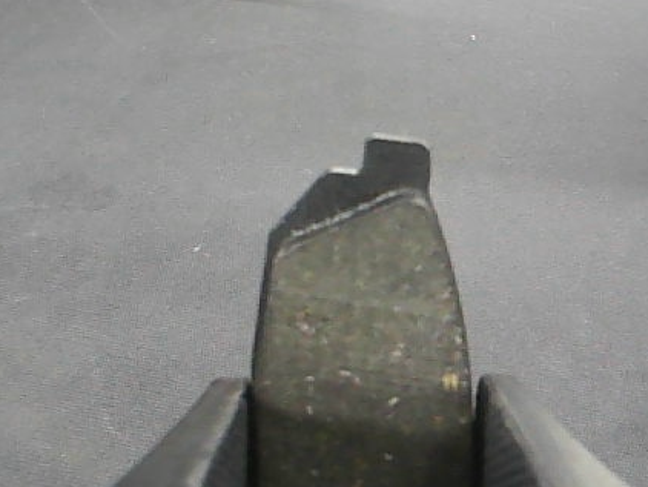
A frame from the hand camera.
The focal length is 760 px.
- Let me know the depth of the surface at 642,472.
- approximately 15.8 in
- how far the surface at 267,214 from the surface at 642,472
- approximately 12.2 in
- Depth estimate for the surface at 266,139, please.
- approximately 25.7 in
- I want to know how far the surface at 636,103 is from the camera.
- approximately 27.4 in
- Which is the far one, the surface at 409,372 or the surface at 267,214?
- the surface at 267,214
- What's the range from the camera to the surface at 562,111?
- approximately 27.1 in
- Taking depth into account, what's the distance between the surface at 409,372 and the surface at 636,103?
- approximately 26.3 in
